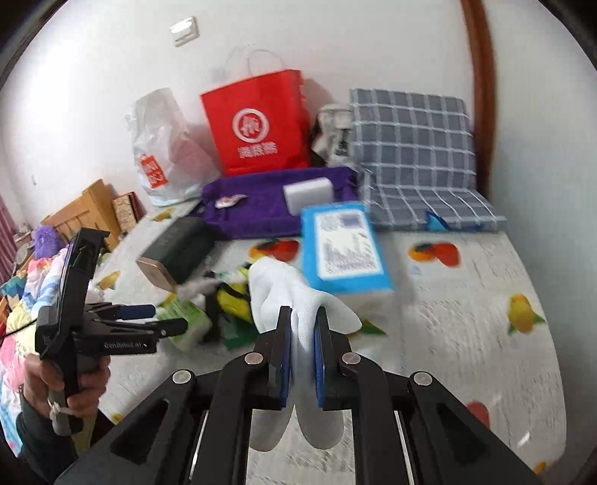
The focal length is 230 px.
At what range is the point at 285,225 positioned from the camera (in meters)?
0.366

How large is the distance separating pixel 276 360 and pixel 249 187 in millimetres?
520

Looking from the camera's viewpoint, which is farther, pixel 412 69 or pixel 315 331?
pixel 412 69

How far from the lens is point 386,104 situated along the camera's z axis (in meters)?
0.386

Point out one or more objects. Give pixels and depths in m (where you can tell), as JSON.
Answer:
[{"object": "white glove", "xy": [283, 288]}, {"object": "red paper bag", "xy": [260, 122], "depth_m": 0.483}, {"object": "white plastic bag", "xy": [162, 149], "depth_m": 0.468}, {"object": "fruit-print tablecloth", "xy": [467, 299], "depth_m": 0.228}, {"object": "grey checked cushion", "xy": [415, 152], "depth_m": 0.399}]

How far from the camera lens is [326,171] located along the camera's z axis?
50.5cm

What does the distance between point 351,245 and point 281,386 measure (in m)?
0.207

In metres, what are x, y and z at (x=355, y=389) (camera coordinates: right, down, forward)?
(0.018, 0.047, 0.062)

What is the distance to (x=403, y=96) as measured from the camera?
0.380 metres

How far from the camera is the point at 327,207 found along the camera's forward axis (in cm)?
32.3

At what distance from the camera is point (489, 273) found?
0.248 m

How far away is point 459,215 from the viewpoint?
312 mm

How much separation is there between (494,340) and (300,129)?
1.729ft

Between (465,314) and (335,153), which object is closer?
(465,314)

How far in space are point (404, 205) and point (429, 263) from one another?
119mm

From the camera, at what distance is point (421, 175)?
0.408 m

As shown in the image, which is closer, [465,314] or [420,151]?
[465,314]

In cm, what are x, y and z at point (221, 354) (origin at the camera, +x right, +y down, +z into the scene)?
(-8.9, 12.8, 23.6)
